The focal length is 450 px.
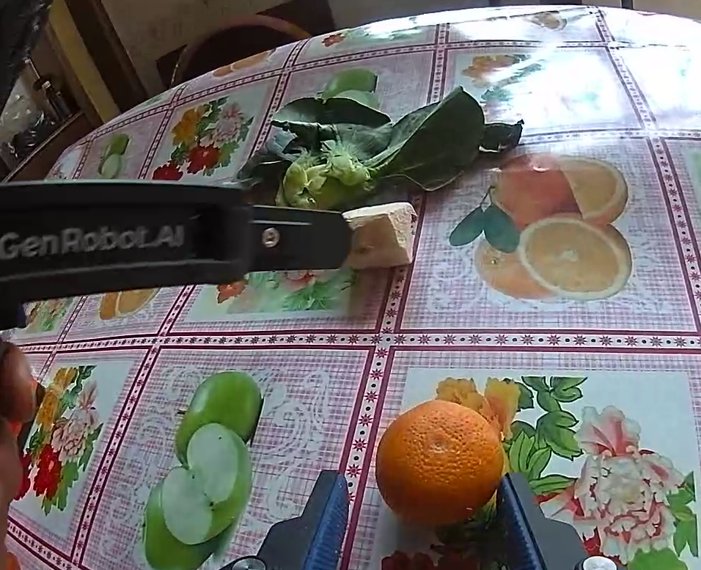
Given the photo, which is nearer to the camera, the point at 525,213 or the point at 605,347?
the point at 605,347

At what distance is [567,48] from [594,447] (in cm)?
27.7

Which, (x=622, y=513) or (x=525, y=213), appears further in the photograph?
(x=525, y=213)

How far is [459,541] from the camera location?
0.110 m

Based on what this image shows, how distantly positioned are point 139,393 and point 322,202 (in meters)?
0.129

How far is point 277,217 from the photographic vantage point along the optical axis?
12.6cm

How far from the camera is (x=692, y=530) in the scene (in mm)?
85

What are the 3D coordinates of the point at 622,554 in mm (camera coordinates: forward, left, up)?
(90, -73, -71)

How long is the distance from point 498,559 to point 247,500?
87mm

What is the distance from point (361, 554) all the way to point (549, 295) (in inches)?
4.54

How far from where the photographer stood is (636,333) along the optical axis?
0.446ft

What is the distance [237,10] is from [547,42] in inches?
60.78

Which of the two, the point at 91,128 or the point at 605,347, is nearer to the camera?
the point at 605,347

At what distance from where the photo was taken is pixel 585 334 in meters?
0.144

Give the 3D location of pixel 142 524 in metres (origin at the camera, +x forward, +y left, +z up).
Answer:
(0.149, 0.088, -0.090)

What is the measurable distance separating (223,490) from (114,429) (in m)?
0.082

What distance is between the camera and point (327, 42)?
0.349m

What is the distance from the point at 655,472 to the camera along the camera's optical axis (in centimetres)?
10.2

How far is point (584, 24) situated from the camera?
27.7cm

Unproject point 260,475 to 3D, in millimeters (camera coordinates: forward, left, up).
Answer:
(148, 33, -65)

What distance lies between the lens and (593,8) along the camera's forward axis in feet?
0.952

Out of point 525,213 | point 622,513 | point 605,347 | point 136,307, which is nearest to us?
point 622,513

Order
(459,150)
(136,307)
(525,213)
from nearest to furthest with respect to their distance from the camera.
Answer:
(525,213) < (459,150) < (136,307)
